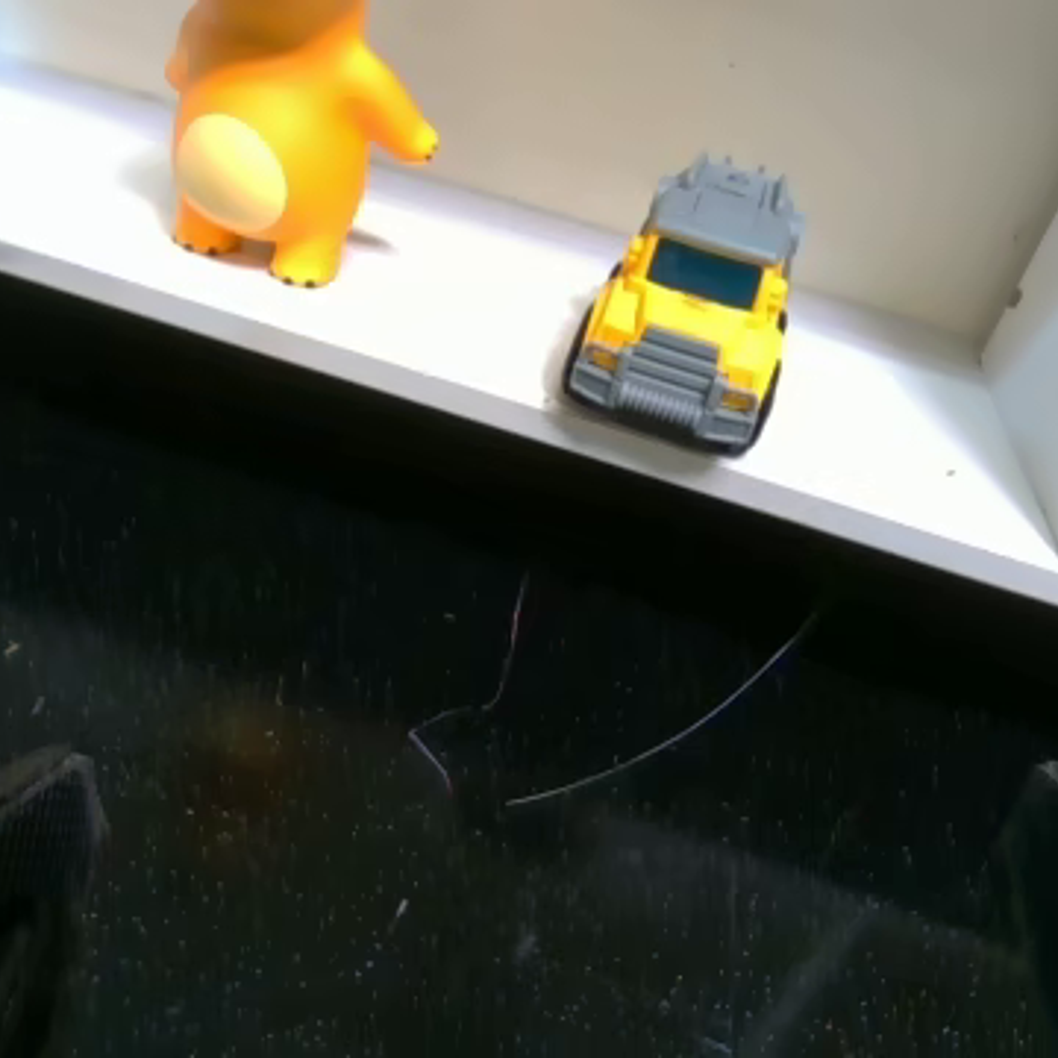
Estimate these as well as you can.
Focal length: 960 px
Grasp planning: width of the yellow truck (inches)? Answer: approximately 2.0 inches
